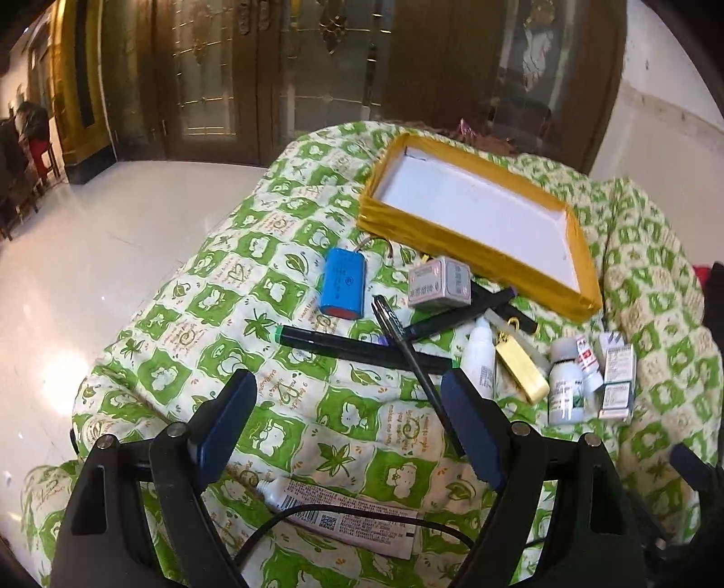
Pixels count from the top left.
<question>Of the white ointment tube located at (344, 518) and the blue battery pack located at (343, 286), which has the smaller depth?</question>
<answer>the white ointment tube</answer>
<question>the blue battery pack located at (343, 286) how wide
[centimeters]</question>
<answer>approximately 3.9 centimeters</answer>
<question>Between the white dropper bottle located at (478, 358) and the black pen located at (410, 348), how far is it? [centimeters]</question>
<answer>approximately 5.8 centimeters</answer>
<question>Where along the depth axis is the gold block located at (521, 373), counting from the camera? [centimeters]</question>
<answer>approximately 18.2 centimeters</answer>
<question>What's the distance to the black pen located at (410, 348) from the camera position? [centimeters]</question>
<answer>approximately 20.4 centimeters</answer>
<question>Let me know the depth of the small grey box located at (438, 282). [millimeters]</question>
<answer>approximately 211 millimeters</answer>
